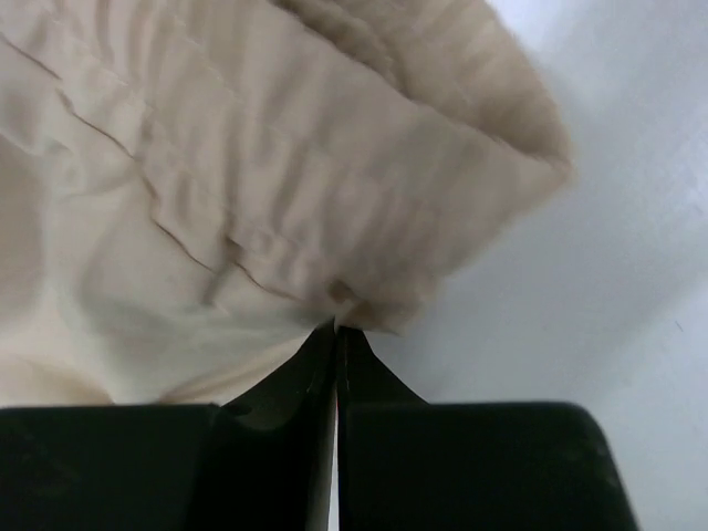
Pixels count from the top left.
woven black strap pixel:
Not visible.
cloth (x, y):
(245, 188)
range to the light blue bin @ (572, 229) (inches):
No light blue bin in view.
